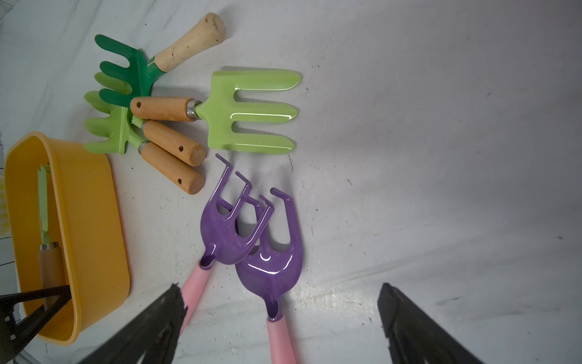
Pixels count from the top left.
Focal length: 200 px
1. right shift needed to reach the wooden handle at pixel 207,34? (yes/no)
No
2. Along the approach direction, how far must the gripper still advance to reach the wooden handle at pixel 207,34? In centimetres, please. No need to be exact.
Estimated 16 centimetres.
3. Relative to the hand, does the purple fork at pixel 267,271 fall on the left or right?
I'd say left.
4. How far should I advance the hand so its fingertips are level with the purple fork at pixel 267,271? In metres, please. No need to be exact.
0.07 metres from the fingertips.
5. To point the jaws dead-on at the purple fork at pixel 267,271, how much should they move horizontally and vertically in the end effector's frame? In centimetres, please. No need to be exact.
You'd move 2 centimetres left and 6 centimetres down.
